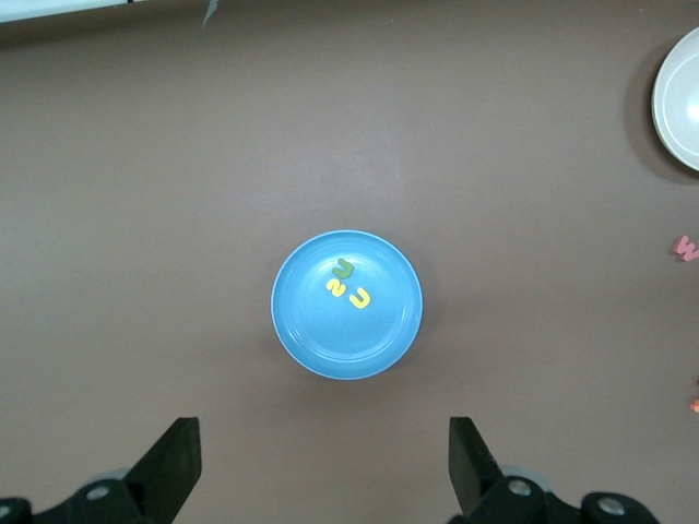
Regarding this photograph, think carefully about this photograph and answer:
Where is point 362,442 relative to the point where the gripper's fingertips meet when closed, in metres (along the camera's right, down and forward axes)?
(0.023, 0.184, 0.426)

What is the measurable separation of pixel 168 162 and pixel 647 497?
2.673ft

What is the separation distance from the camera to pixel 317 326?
22.50 inches

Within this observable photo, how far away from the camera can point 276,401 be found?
585mm

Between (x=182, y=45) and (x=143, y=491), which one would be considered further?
(x=182, y=45)

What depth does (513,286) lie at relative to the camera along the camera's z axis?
1.894ft

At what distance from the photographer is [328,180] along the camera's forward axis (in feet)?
1.856

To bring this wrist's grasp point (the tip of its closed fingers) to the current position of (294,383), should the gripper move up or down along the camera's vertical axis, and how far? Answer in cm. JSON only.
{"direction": "down", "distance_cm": 9.9}

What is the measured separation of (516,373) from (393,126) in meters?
0.378

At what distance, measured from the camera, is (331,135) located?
56.1 cm

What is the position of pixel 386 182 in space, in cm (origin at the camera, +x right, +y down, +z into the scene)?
(4.4, -11.2, 56.6)

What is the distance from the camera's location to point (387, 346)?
569mm

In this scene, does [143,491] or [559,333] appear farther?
[559,333]

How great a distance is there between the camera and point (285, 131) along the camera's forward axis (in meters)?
0.561

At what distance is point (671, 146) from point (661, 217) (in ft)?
0.306

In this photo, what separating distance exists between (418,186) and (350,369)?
0.262 meters

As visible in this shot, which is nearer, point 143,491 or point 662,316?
point 143,491

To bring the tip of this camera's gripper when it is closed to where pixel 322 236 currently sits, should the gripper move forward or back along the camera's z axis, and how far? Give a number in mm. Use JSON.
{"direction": "forward", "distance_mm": 378}

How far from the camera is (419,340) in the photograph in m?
0.581

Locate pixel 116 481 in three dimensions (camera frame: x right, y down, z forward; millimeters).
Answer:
(-61, 55, 108)

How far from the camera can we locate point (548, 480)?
0.597 m

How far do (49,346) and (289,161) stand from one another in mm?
418

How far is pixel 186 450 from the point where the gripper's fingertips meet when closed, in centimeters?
5.2

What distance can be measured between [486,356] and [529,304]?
93 millimetres

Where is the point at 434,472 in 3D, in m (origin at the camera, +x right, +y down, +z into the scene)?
(0.115, 0.290, 0.594)
